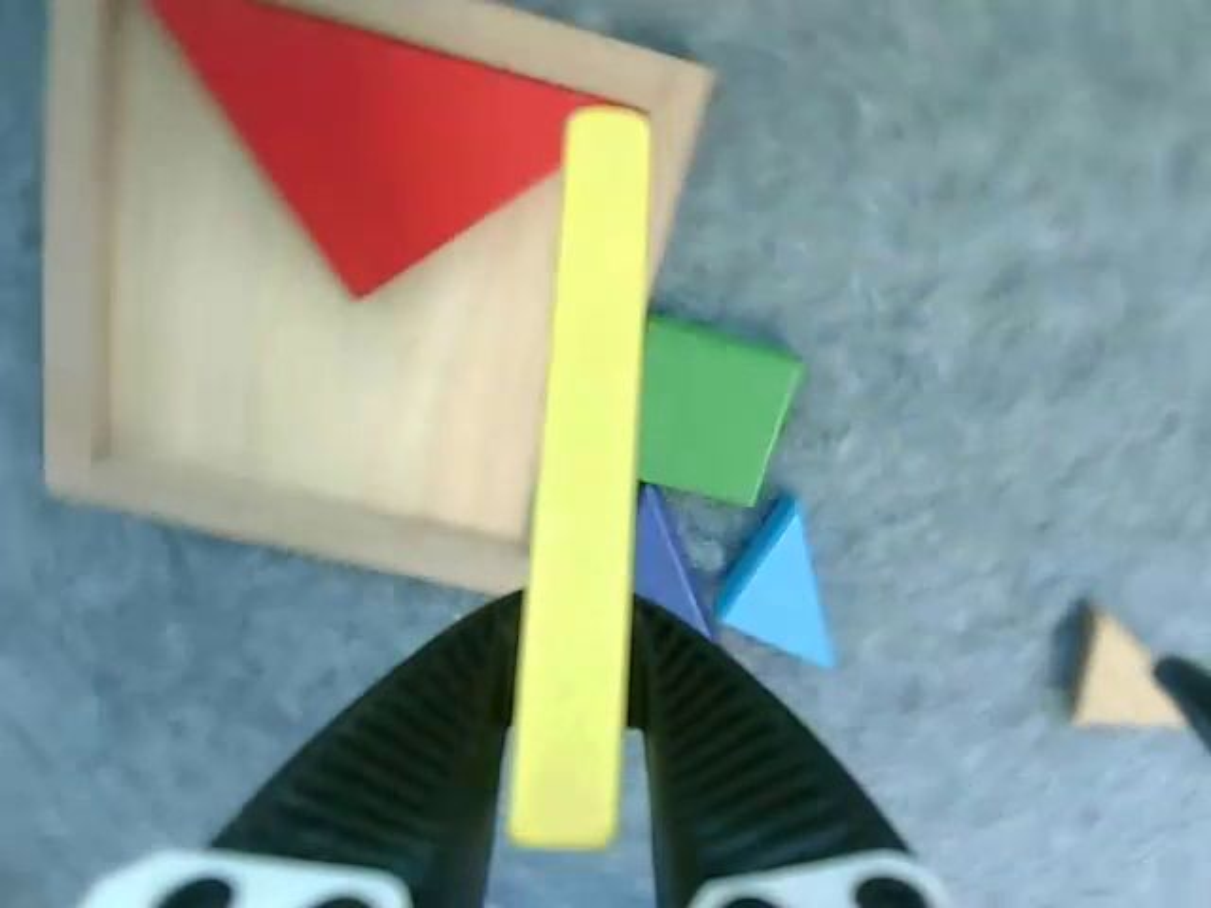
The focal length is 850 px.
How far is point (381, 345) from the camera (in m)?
0.187
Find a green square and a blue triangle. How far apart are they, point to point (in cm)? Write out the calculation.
Green square: pixel (710, 407), depth ≈ 18.4 cm
Blue triangle: pixel (774, 577), depth ≈ 20.0 cm
Offset in the image plane ≈ 4.2 cm
Depth offset = 20.0 − 18.4 = 1.6 cm
Straight-line distance = √(offset in the image plane² + depth offset²) = √(4.2² + 1.6²) = 4.5 cm
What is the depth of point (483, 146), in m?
0.164
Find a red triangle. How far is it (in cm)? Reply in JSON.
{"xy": [381, 159], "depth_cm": 16.5}
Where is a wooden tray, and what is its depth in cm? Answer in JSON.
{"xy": [284, 496], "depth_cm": 20.2}
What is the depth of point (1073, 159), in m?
0.172
